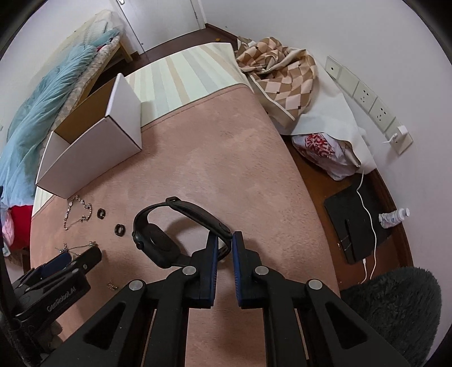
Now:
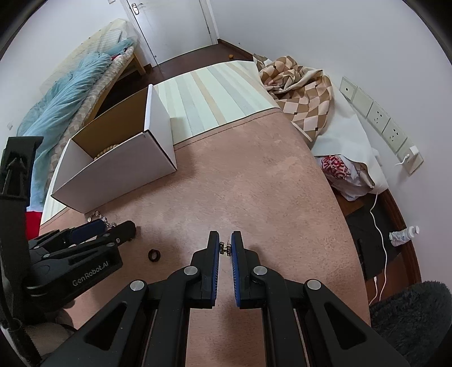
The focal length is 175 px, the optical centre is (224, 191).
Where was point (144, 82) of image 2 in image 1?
[131, 69]
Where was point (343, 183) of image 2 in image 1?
[328, 162]
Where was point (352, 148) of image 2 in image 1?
[336, 126]
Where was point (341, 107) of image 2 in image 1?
[326, 87]
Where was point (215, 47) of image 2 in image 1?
[203, 32]
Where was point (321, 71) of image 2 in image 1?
[304, 50]
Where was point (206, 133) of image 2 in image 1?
[170, 113]
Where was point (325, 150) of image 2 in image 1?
[308, 128]
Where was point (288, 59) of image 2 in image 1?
[271, 40]
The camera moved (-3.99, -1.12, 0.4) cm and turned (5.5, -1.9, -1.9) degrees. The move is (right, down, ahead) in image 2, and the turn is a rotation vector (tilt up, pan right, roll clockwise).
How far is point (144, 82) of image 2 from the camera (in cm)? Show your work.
In image 1: (131, 69)
Lens distortion: too large to triangulate
Estimated depth ≈ 149.2 cm
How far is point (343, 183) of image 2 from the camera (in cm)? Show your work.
In image 1: (328, 162)
Lens distortion: too large to triangulate
Estimated depth ≈ 49.0 cm
